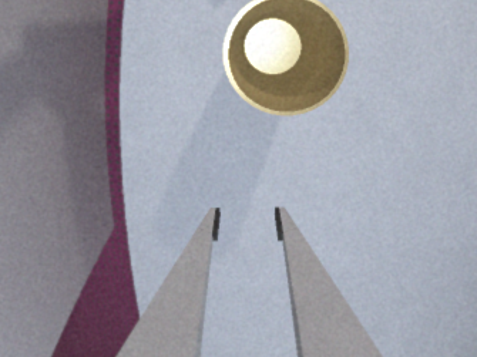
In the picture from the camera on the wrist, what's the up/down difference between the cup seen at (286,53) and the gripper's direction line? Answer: 4.1 cm up
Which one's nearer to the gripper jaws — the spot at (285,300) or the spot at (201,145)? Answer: the spot at (201,145)
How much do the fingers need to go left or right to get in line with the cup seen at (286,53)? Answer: 4.1 cm to the right
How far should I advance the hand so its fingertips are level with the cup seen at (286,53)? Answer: 21.6 cm
